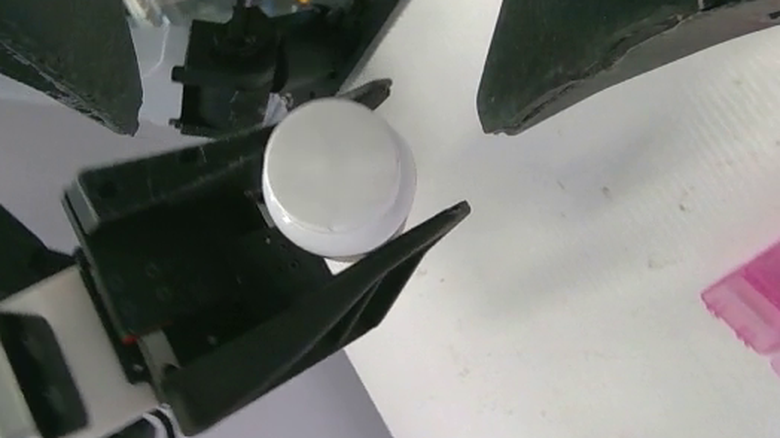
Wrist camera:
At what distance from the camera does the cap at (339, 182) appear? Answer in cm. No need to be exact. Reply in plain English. From the viewpoint of this photo, the cap at (339, 182) is 16 cm away.
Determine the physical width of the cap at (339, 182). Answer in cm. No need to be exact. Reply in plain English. The cap at (339, 182) has a width of 4 cm.
